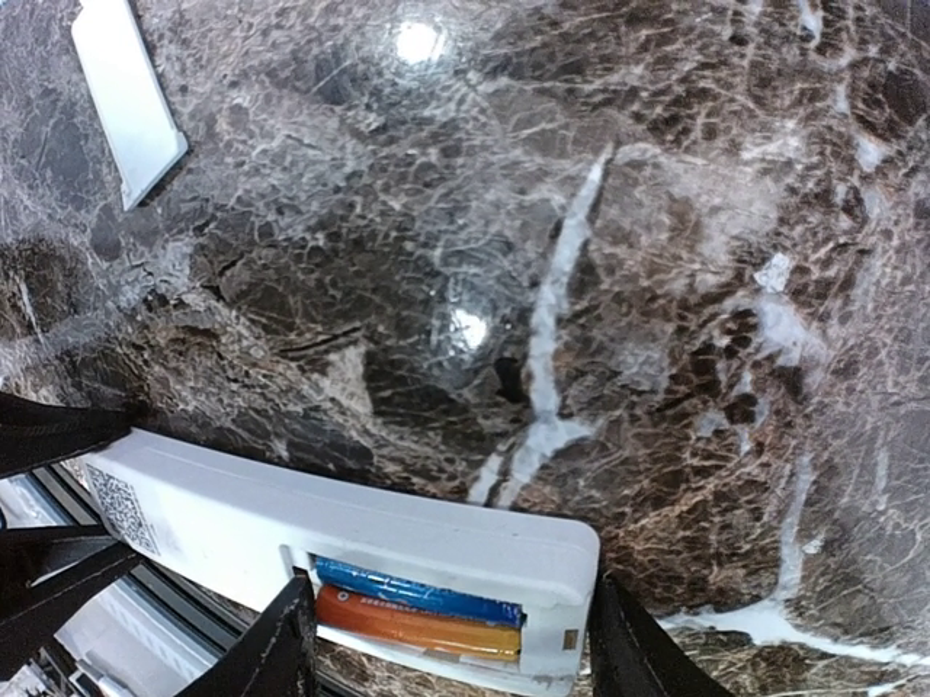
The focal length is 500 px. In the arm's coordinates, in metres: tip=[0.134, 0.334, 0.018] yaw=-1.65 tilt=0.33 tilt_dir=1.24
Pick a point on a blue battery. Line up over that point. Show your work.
Blue battery: pixel (430, 598)
Spot straight below the gripper: (453, 601)
Error right in the image ≈ -0.001 m
Error up in the image ≈ 0.009 m
Image right, in the arm's axes = (cos(yaw), sin(yaw)) = (cos(-1.65), sin(-1.65)) = (-0.079, -0.997)
Image up, in the arm's axes = (-sin(yaw), cos(yaw)) = (0.997, -0.079)
Move = error right * image right + error up * image up = -0.001 * (-0.079, -0.997) + 0.009 * (0.997, -0.079) = (0.009, 0.000) m
Target = tip + move = (0.134, 0.334) + (0.009, 0.000) = (0.143, 0.334) m
Distance to move = sqrt(0.009^2 + 0.000^2) = 0.009 m
Lined up to begin with (within 0.02 m)? 0.009 < 0.02, so yes
